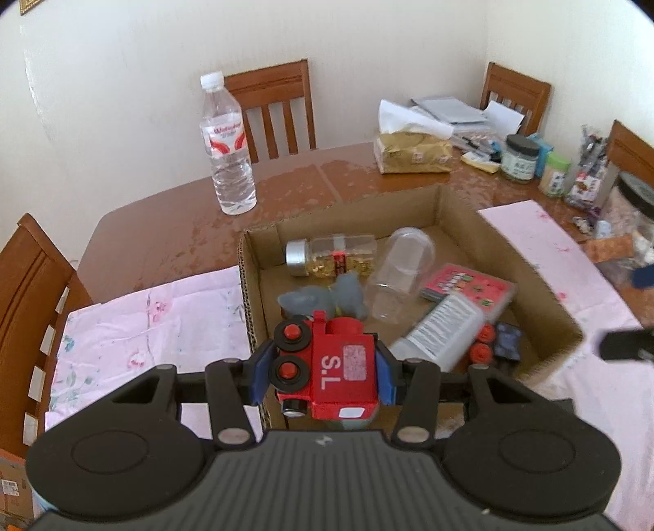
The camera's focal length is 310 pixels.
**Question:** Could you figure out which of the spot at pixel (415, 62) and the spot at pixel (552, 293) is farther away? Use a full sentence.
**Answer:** Comparing the spot at pixel (415, 62) with the spot at pixel (552, 293), the object at greater depth is the spot at pixel (415, 62).

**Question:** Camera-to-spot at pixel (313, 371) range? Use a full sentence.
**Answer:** The camera sees the spot at pixel (313, 371) at a depth of 127 millimeters.

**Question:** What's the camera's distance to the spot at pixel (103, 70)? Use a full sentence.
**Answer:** The distance from the camera to the spot at pixel (103, 70) comes out to 708 millimeters.

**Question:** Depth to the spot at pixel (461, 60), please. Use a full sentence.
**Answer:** In this image, the depth of the spot at pixel (461, 60) is roughly 1068 millimeters.

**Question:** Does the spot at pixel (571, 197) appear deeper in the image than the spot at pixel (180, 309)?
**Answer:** Yes

